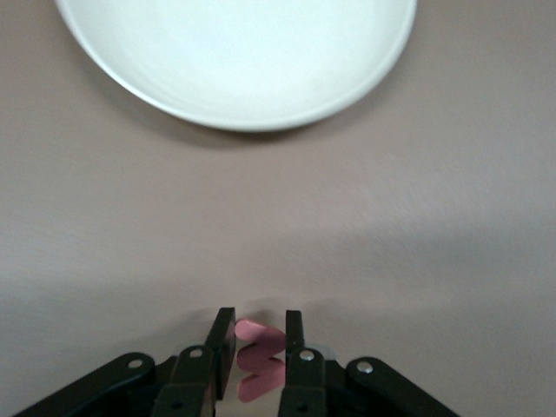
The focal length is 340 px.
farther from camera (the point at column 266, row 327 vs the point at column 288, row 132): point at column 288, row 132
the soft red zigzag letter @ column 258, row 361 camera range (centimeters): 16.5
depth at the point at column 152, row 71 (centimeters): 18.9
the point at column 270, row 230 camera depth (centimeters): 19.3
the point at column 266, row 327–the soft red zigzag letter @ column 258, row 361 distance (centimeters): 1.7
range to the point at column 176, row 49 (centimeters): 19.8
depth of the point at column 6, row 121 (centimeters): 18.4
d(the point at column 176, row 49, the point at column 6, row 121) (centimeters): 10.1
